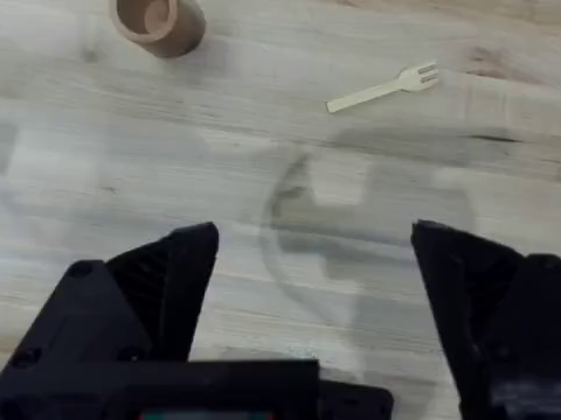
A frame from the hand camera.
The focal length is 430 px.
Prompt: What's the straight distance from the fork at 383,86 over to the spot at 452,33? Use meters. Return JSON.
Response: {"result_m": 0.084}

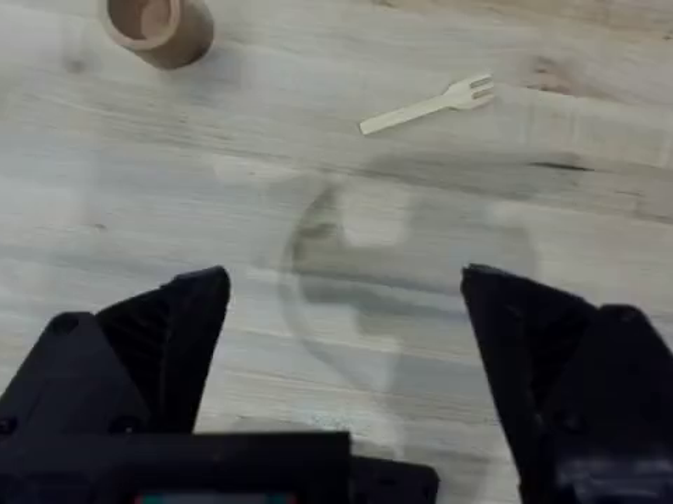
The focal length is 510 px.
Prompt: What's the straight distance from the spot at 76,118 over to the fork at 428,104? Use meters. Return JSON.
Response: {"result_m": 0.288}

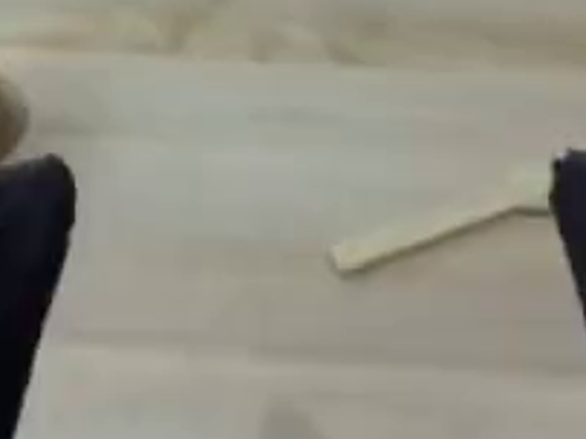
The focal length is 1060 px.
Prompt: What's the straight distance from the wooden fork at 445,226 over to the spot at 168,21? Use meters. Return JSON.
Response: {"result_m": 0.158}

